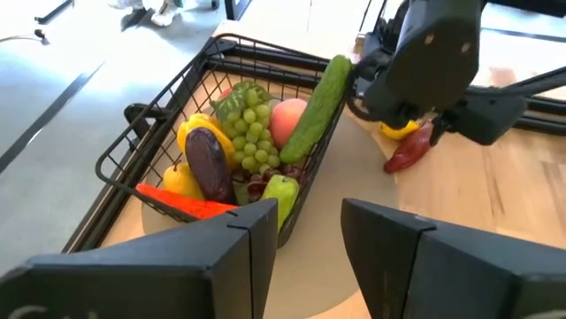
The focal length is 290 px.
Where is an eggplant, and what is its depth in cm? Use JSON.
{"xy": [203, 147], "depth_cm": 33.4}
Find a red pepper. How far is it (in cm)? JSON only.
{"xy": [413, 147], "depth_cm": 44.9}
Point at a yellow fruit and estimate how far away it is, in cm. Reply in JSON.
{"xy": [179, 182], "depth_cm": 34.2}
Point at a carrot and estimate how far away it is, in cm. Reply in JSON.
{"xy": [203, 209], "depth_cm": 32.8}
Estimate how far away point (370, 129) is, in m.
0.510
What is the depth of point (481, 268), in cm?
4.6
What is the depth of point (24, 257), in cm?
110.2
